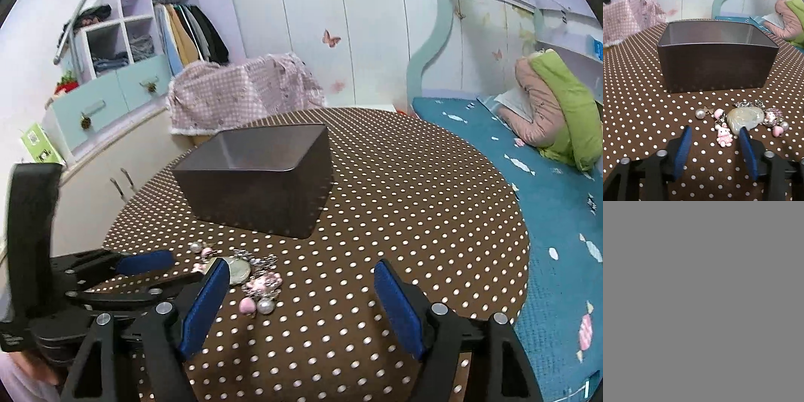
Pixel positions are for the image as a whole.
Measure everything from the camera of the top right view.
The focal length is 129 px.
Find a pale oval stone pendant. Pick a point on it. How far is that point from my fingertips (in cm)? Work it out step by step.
Where the fingertips would meet: at (715, 130), depth ≈ 13.1 cm
Pale oval stone pendant: at (745, 119), depth ≈ 13.4 cm
Ahead = object depth - fingertip depth = 13.4 - 13.1 = 0.3 cm
Right of the fingertips ≈ 3.3 cm
Down from the fingertips ≈ -1.1 cm
Straight-line distance = √(ahead² + right² + down²) = √(0.3² + 3.3² + (-1.1)²) = 3.5 cm
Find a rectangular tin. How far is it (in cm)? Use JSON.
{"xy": [717, 67], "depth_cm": 14.5}
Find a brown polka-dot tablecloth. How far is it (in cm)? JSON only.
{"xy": [621, 113], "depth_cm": 13.3}
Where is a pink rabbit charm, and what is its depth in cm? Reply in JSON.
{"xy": [724, 135], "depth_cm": 12.5}
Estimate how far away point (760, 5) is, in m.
1.39
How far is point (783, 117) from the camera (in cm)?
14.4
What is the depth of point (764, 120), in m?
0.14
